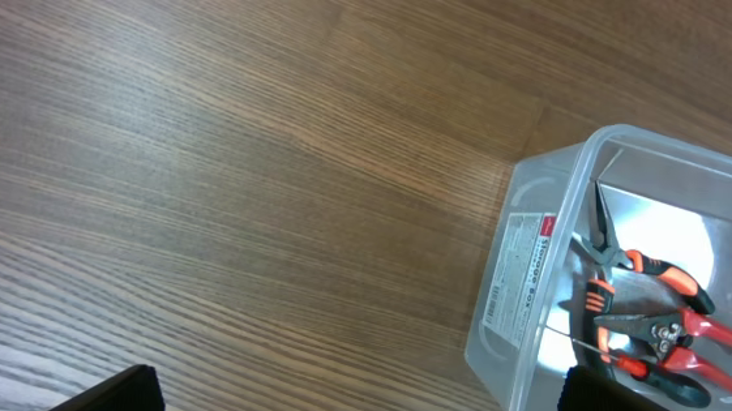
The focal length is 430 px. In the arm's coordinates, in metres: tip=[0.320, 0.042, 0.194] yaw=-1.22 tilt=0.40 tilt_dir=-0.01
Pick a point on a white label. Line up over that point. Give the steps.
White label: pixel (525, 245)
Where the gripper would land: (319, 259)
Error right in the picture ~ 0.124 m
Error up in the picture ~ 0.015 m
Picture right, in the arm's axes = (cos(yaw), sin(yaw)) = (cos(-1.22), sin(-1.22)) = (0.344, -0.939)
Picture up, in the arm's axes = (-sin(yaw), cos(yaw)) = (0.939, 0.344)
Move = error right * picture right + error up * picture up = 0.124 * (0.344, -0.939) + 0.015 * (0.939, 0.344) = (0.057, -0.111) m
Target = tip + move = (0.320, 0.042) + (0.057, -0.111) = (0.377, -0.069) m
Length of the move = sqrt(0.057**2 + (-0.111)**2) = 0.125 m
Already lined up (within 0.02 m)? 0.125 >= 0.02, so no
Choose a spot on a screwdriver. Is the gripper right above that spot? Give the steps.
Screwdriver: pixel (679, 385)
Where the gripper would land: (319, 259)
Error right in the picture ~ 0.286 m
Error up in the picture ~ -0.101 m
Picture right, in the arm's axes = (cos(yaw), sin(yaw)) = (cos(-1.22), sin(-1.22)) = (0.344, -0.939)
Picture up, in the arm's axes = (-sin(yaw), cos(yaw)) = (0.939, 0.344)
Move = error right * picture right + error up * picture up = 0.286 * (0.344, -0.939) + (-0.101) * (0.939, 0.344) = (0.004, -0.303) m
Target = tip + move = (0.320, 0.042) + (0.004, -0.303) = (0.324, -0.261) m
Length of the move = sqrt(0.004**2 + (-0.303)**2) = 0.303 m
Lined up (within 0.02 m)? 0.303 >= 0.02, so no
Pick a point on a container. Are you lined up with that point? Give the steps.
Container: pixel (693, 200)
Where the gripper would land: (319, 259)
Error right in the picture ~ 0.307 m
Error up in the picture ~ 0.046 m
Picture right, in the arm's axes = (cos(yaw), sin(yaw)) = (cos(-1.22), sin(-1.22)) = (0.344, -0.939)
Picture up, in the arm's axes = (-sin(yaw), cos(yaw)) = (0.939, 0.344)
Move = error right * picture right + error up * picture up = 0.307 * (0.344, -0.939) + 0.046 * (0.939, 0.344) = (0.149, -0.272) m
Target = tip + move = (0.320, 0.042) + (0.149, -0.272) = (0.469, -0.230) m
Length of the move = sqrt(0.149**2 + (-0.272)**2) = 0.310 m
Lined up (within 0.02 m)? 0.310 >= 0.02, so no
